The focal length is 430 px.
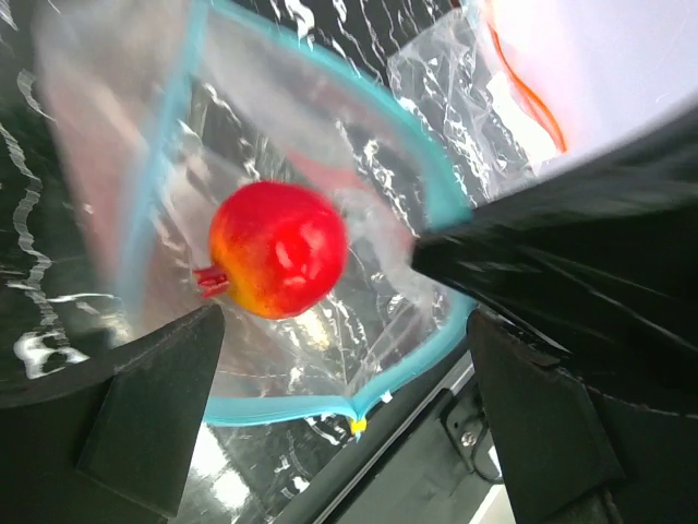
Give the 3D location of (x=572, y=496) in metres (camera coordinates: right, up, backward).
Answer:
(0.043, -0.044, -0.081)

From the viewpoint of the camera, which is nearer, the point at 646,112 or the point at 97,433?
the point at 97,433

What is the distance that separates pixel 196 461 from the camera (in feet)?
0.94

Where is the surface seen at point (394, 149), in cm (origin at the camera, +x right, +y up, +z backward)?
(4.5, 12.0, -43.5)

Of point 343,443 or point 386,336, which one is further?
point 386,336

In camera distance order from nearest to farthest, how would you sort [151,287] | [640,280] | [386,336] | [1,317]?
[640,280] → [1,317] → [151,287] → [386,336]

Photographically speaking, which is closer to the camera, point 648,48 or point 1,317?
point 1,317

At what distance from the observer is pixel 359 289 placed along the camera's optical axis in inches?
15.15

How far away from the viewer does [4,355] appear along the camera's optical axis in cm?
23.7

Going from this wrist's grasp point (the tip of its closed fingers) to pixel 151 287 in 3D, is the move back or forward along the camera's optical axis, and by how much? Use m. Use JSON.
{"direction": "forward", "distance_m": 0.136}

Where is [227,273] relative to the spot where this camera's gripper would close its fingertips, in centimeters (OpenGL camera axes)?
(-6.3, 1.5, -7.5)

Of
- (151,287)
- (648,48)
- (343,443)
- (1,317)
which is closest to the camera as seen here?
(1,317)

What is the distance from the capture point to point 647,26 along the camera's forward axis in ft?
1.58

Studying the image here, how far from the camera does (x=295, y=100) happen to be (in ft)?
1.22

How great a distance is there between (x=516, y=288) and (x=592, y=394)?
5.4cm

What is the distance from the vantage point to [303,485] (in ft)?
1.08

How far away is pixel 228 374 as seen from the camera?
12.10 inches

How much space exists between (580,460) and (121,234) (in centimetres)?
28.6

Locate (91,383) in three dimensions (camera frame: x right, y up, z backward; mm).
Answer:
(-49, -22, -79)

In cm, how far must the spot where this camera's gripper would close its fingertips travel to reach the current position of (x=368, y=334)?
23.9

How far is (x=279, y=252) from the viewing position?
21.2 cm

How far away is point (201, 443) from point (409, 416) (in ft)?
0.64

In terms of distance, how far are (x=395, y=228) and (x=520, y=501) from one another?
1.081 feet

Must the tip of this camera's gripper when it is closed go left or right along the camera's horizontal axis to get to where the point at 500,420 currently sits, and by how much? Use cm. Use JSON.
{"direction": "right", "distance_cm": 4.4}

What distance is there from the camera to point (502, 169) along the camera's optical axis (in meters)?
0.54

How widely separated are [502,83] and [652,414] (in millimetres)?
581

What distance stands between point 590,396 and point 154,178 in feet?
0.97
